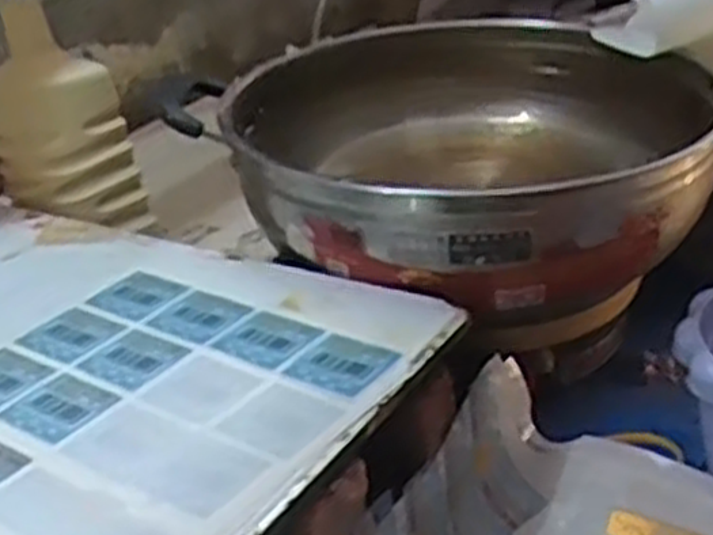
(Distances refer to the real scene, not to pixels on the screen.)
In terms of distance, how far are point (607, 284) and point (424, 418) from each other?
0.154 metres

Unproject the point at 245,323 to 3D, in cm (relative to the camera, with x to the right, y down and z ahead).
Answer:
(-6.1, 3.1, 58.9)

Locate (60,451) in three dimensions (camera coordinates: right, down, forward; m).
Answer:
(-0.140, 0.087, 0.509)

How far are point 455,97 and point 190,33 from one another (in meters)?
0.552

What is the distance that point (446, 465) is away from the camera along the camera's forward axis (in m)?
0.578

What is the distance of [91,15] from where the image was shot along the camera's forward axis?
3.771ft

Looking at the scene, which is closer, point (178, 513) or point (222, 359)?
point (178, 513)

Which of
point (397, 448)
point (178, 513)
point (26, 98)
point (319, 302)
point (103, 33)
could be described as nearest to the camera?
point (178, 513)

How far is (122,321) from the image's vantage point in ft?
1.997

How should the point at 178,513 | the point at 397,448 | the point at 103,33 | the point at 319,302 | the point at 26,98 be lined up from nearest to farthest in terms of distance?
1. the point at 178,513
2. the point at 397,448
3. the point at 319,302
4. the point at 26,98
5. the point at 103,33

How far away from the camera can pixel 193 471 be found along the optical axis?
0.477 metres

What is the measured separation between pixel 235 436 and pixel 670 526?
26.5 centimetres

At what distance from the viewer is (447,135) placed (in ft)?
2.389

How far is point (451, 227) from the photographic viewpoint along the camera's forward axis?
1.866 ft

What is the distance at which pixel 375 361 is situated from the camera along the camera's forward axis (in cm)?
54.0

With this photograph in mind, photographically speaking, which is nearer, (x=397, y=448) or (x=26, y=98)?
(x=397, y=448)

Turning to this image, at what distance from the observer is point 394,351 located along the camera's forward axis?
54.7 centimetres

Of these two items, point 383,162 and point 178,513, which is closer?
point 178,513

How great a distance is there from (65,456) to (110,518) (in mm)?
58

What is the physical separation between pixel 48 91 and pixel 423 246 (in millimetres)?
316

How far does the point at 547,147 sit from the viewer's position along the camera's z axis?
0.769 m

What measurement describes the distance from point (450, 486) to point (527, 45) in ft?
1.181

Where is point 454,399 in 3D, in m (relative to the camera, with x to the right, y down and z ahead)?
(0.054, 0.074, 0.584)
